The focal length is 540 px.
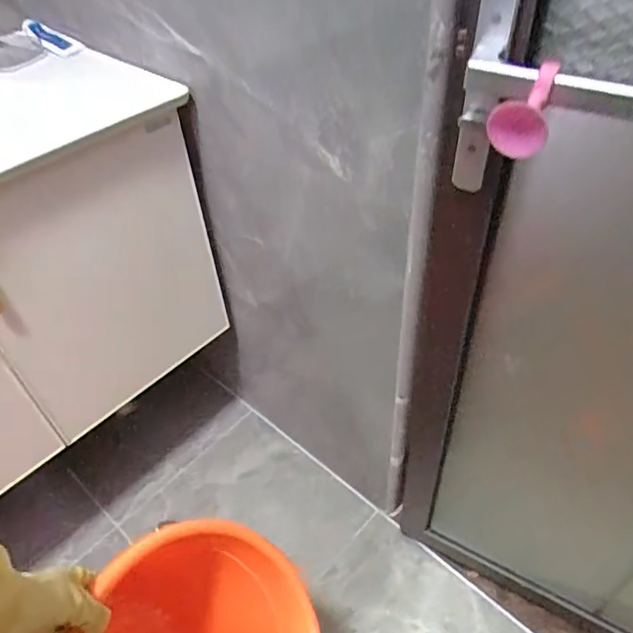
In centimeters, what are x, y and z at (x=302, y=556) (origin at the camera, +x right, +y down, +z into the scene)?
(-2.8, 47.7, 106.8)

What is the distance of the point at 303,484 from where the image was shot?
1168 mm

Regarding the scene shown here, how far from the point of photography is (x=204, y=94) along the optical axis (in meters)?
0.760

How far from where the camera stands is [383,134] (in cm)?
59.4

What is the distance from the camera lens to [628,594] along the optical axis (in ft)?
3.074

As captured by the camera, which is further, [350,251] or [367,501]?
[367,501]

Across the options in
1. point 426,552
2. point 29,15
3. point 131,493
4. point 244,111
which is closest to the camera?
point 244,111

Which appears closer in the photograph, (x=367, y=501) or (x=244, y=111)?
(x=244, y=111)

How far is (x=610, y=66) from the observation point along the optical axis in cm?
42.1

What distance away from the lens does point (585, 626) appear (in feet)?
3.153

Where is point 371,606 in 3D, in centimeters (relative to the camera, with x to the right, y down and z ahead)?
(10.5, 54.8, 101.8)

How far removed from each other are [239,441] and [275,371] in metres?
0.312

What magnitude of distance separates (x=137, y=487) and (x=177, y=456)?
0.107 m

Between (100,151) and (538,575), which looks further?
(538,575)

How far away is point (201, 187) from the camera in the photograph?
867 mm

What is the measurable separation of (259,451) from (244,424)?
116 millimetres

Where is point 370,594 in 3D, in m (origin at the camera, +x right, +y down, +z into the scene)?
(0.103, 0.533, 1.032)

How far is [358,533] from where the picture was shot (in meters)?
1.094

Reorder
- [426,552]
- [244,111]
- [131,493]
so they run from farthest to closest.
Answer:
1. [131,493]
2. [426,552]
3. [244,111]

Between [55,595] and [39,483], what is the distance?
32.06 inches

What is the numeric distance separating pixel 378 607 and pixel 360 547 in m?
0.110

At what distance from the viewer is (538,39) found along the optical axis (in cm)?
44.0

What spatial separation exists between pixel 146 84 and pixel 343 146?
0.403 metres
